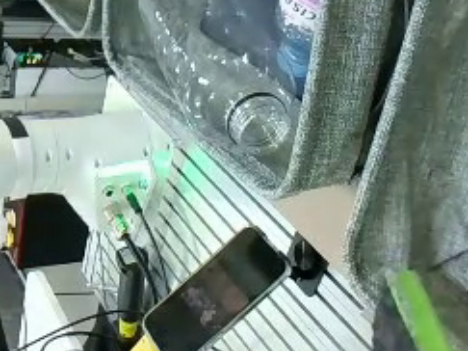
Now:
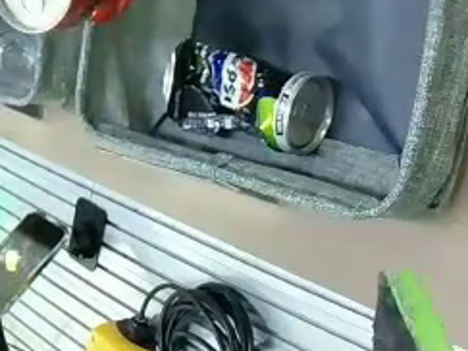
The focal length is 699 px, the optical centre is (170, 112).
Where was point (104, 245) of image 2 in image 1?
[327, 274]
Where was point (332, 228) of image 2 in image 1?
out of view
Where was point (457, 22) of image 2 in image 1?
out of view
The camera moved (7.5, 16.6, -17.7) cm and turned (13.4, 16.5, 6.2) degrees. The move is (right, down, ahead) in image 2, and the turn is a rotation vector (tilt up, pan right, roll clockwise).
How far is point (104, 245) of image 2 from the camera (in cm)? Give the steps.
Match in image 1: (327, 274)
Lens distortion: too large to triangulate
Depth ≈ 86.4 cm
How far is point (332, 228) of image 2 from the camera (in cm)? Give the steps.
Match in image 1: out of view, so can't triangulate
Depth ≈ 48.5 cm
